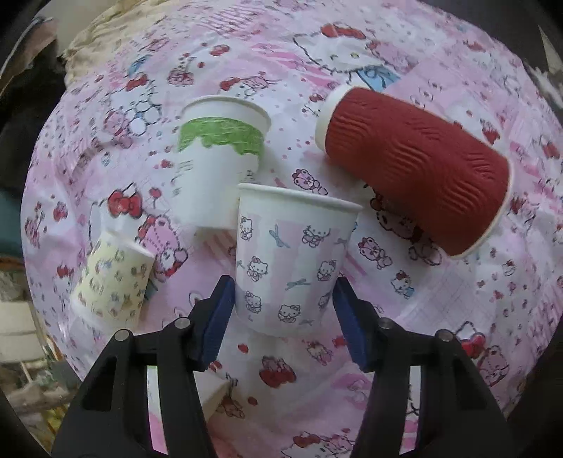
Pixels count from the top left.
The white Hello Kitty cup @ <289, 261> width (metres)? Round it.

0.05 metres.

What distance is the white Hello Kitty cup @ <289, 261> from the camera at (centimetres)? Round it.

9 centimetres.

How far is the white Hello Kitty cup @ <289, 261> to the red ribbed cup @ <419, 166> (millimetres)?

88 millimetres.

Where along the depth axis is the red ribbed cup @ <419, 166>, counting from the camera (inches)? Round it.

4 inches.

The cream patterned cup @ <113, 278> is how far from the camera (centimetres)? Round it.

12 centimetres.

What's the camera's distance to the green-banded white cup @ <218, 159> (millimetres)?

118 millimetres.

